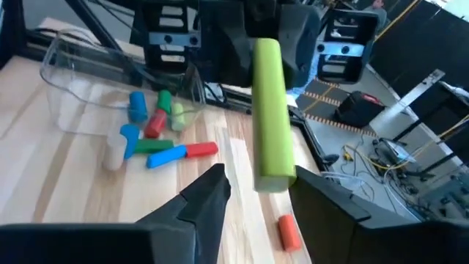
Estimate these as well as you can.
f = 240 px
* **the blue block at pixel 158,158 L/R of the fingertips:** left
* **measured fingertip distance to the yellow-green bar at pixel 274,160 (cm):** 1.7
* **end effector approach offset of the blue block at pixel 158,158 (cm):** 28.9
